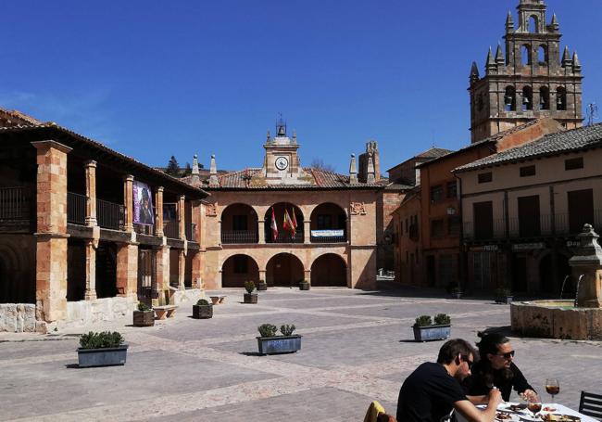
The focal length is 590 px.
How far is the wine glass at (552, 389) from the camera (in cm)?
599.6
